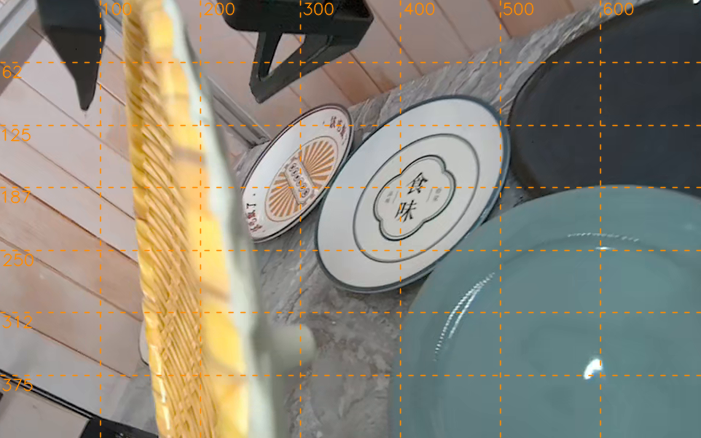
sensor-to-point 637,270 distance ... 0.298 m.
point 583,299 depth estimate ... 0.308 m.
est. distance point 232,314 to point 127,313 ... 0.693 m.
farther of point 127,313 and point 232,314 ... Point 127,313.
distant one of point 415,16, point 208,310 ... Point 415,16.
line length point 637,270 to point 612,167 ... 0.077 m.
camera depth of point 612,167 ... 0.347 m.
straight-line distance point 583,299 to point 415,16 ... 0.405 m.
